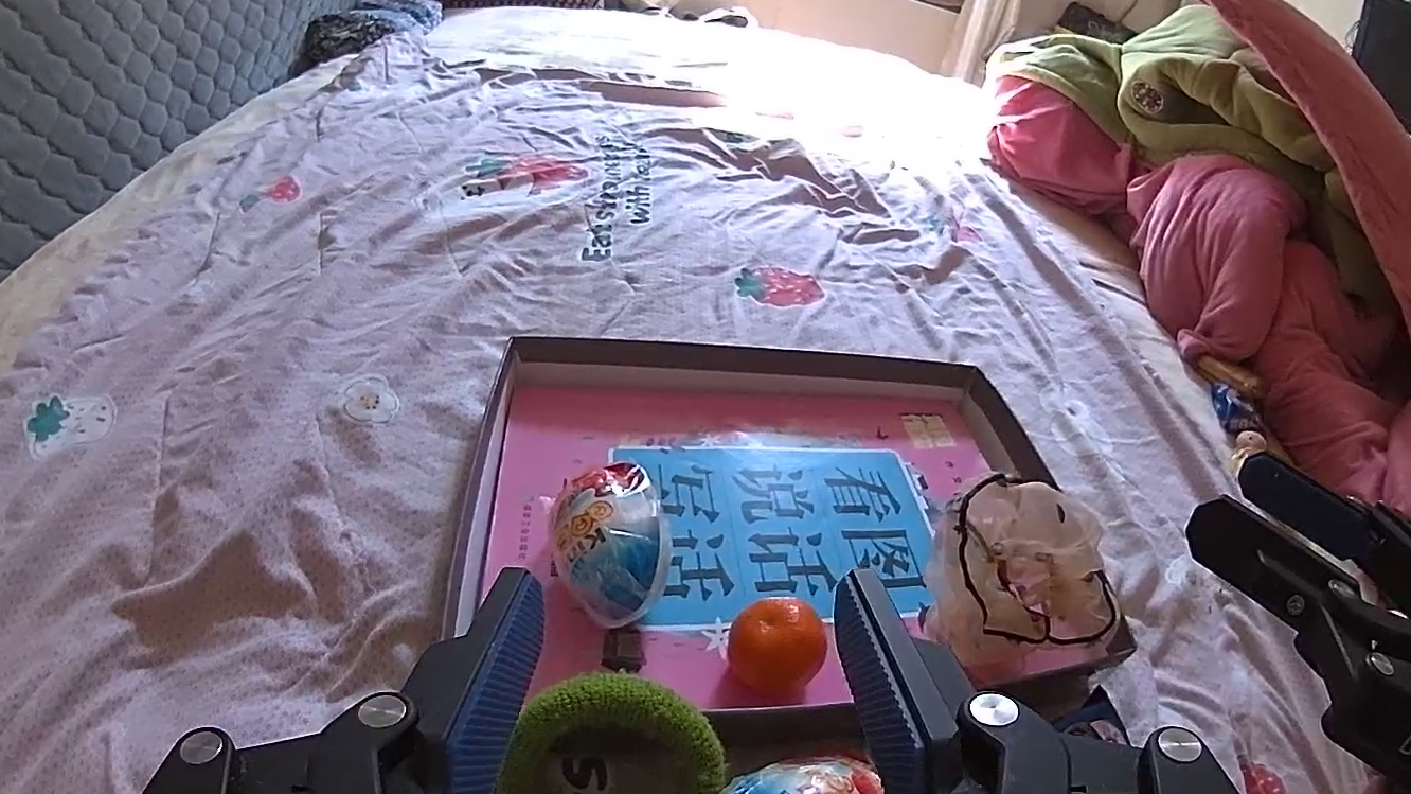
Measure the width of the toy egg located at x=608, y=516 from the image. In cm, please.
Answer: 5cm wide.
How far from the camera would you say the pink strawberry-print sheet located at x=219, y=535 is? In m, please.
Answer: Estimated at 0.25m.
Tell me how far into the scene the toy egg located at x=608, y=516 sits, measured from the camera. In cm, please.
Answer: Looks like 25cm.
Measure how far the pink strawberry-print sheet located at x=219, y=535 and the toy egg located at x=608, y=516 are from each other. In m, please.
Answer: Just about 0.19m.
